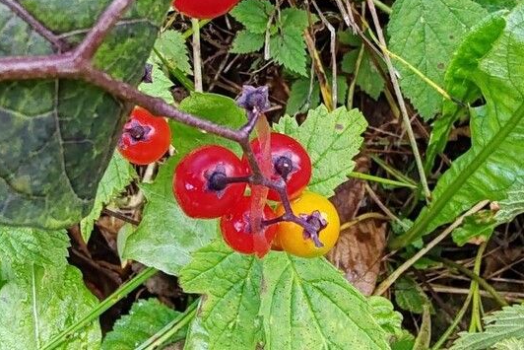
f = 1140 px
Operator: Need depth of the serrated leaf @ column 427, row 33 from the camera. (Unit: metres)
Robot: around 0.197 m
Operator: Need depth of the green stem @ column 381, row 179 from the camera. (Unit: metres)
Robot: around 0.199 m
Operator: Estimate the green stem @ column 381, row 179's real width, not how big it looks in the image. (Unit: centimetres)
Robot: around 0.1 cm
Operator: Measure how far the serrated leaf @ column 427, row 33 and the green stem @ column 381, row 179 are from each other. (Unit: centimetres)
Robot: around 2.7 cm
